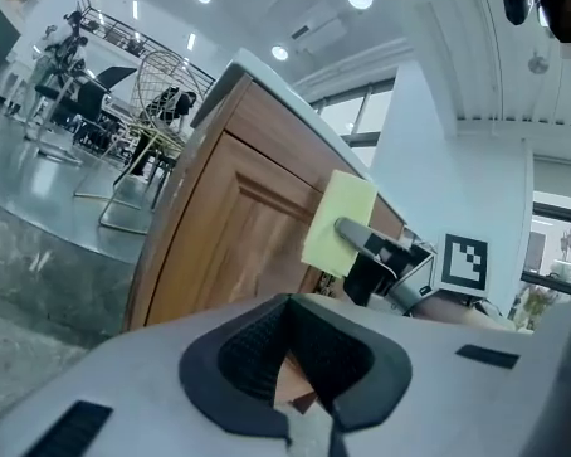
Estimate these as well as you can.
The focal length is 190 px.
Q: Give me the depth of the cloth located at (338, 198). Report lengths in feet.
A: 0.9 ft
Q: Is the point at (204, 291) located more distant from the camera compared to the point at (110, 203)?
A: No
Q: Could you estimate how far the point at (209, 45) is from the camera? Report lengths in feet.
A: 12.6 ft
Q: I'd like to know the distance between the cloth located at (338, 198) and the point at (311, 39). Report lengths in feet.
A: 18.5 ft
